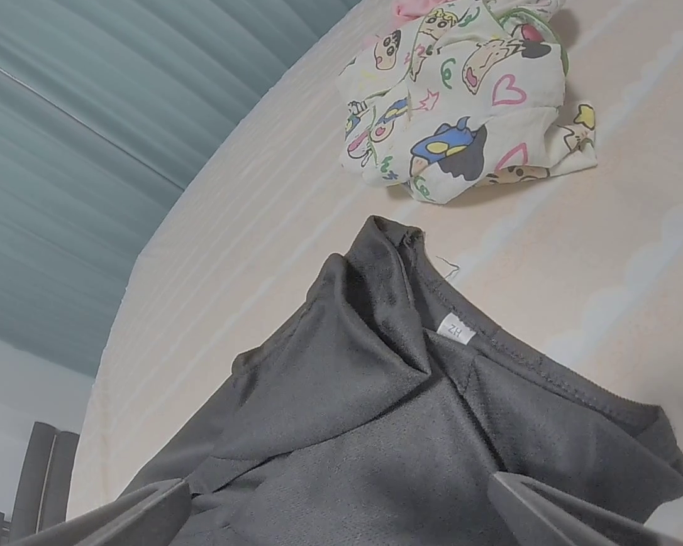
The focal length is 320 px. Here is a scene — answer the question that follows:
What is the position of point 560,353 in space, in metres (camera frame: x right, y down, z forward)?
(0.094, 0.032, 0.122)

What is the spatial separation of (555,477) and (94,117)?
1847mm

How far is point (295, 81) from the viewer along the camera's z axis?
87.3cm

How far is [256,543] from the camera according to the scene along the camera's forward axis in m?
0.138

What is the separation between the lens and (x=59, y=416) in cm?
160.4

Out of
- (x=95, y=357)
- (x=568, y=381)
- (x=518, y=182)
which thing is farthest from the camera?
(x=95, y=357)

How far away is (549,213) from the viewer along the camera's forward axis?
0.531ft

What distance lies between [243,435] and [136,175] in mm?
1704

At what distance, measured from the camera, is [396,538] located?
0.337ft

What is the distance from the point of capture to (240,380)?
23.6 centimetres

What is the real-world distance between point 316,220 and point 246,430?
0.207m

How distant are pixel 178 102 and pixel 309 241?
1.469m

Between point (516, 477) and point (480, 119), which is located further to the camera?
point (480, 119)

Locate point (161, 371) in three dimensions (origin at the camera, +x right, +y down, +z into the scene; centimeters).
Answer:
(-26.8, 14.0, 42.7)

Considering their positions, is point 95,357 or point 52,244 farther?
point 95,357

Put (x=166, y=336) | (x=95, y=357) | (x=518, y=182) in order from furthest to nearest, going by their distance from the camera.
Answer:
(x=95, y=357) → (x=166, y=336) → (x=518, y=182)

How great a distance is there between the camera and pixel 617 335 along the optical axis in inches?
4.28

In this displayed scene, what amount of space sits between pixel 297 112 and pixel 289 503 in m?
0.655

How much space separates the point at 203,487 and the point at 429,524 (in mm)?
188

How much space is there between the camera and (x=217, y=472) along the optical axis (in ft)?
0.657

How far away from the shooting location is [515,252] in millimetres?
164

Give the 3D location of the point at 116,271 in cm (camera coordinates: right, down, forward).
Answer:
(-134.7, -4.7, 172.2)

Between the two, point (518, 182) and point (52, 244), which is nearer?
point (518, 182)
